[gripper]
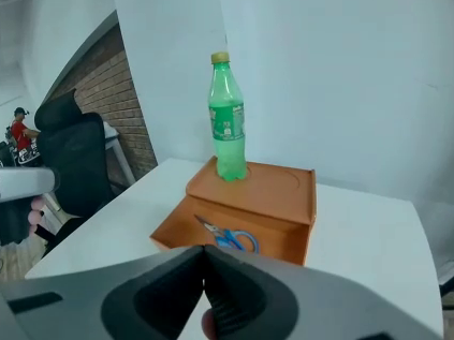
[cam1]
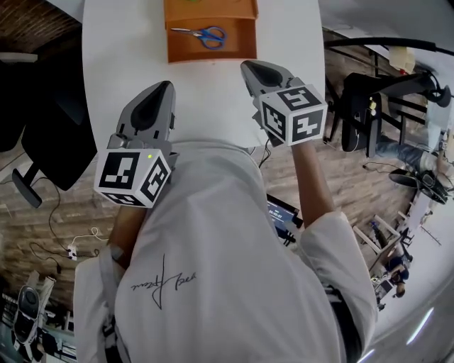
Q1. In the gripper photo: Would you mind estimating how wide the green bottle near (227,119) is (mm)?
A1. 58 millimeters

